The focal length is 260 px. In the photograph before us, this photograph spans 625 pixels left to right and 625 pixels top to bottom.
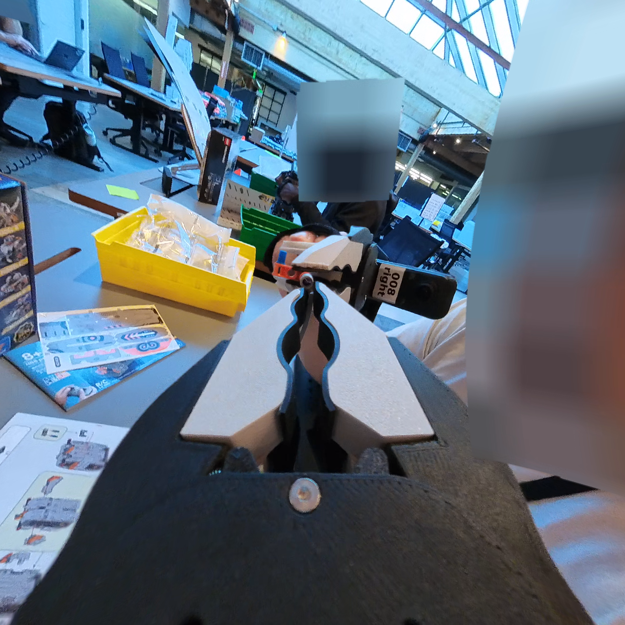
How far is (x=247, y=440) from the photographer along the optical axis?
0.065m

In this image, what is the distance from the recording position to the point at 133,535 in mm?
45

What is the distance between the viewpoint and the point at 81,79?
2.080m

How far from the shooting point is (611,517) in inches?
8.32

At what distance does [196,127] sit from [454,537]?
144.0 centimetres

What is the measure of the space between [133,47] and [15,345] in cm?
723.4

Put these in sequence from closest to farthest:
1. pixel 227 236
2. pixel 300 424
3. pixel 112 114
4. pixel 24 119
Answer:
pixel 300 424, pixel 227 236, pixel 24 119, pixel 112 114

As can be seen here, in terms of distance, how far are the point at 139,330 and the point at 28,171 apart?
279.4 cm

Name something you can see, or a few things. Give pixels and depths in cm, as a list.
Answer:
- sticker sheet [104, 335]: 43.0 cm
- yellow bin [169, 274]: 52.1 cm
- small dark pin [306, 279]: 15.4 cm
- counter [67, 280]: 48.9 cm

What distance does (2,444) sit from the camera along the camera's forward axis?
27.8 cm

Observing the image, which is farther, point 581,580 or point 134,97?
point 134,97

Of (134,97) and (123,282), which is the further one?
(134,97)

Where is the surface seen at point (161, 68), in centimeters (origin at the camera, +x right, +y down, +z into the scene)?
(-280.2, -452.5, 487.0)

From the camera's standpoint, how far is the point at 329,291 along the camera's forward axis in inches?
4.89

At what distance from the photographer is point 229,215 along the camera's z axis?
104.8cm

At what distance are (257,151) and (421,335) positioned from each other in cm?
258.0

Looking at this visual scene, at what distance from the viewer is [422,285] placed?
0.258 metres

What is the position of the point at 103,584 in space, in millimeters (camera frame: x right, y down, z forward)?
(-32, 42, 40)
